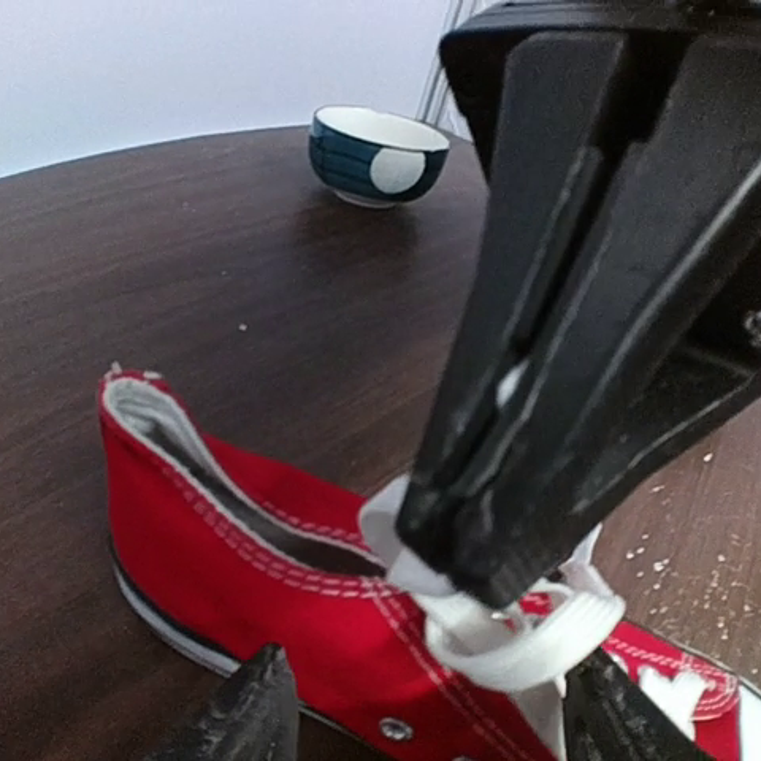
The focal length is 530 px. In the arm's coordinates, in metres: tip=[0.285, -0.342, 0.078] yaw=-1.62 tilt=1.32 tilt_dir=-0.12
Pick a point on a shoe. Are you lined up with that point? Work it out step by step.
Shoe: pixel (241, 554)
Spot straight below the gripper: (432, 673)
Error right in the image ≈ -0.041 m
Error up in the image ≈ 0.022 m
Image right, in the arm's axes = (cos(yaw), sin(yaw)) = (cos(-1.62), sin(-1.62)) = (-0.049, -0.999)
Image up, in the arm's axes = (-sin(yaw), cos(yaw)) = (0.999, -0.049)
Move = error right * image right + error up * image up = -0.041 * (-0.049, -0.999) + 0.022 * (0.999, -0.049) = (0.024, 0.040) m
Goal = tip + move = (0.285, -0.342) + (0.024, 0.040) = (0.309, -0.302) m
Length of the move = sqrt(0.024^2 + 0.040^2) = 0.047 m
Lined up (within 0.02 m)? 0.047 >= 0.02, so no
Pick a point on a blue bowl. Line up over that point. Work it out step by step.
Blue bowl: pixel (378, 159)
Spot straight below the gripper: (432, 673)
Error right in the image ≈ -0.040 m
Error up in the image ≈ 0.343 m
Image right, in the arm's axes = (cos(yaw), sin(yaw)) = (cos(-1.62), sin(-1.62)) = (-0.049, -0.999)
Image up, in the arm's axes = (-sin(yaw), cos(yaw)) = (0.999, -0.049)
Move = error right * image right + error up * image up = -0.040 * (-0.049, -0.999) + 0.343 * (0.999, -0.049) = (0.345, 0.023) m
Goal = tip + move = (0.285, -0.342) + (0.345, 0.023) = (0.630, -0.319) m
Length of the move = sqrt(0.345^2 + 0.023^2) = 0.346 m
Lined up already (within 0.02 m)? 0.346 >= 0.02, so no
